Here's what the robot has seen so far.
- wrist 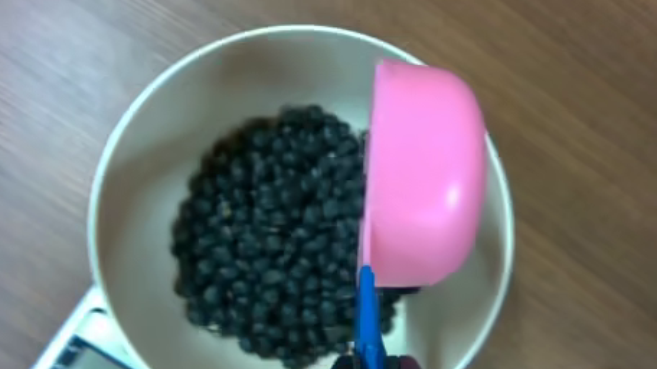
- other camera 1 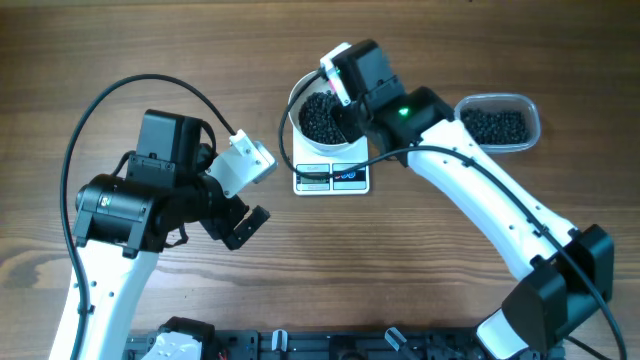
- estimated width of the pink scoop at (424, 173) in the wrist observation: 3.3 cm
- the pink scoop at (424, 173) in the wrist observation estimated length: 6.4 cm
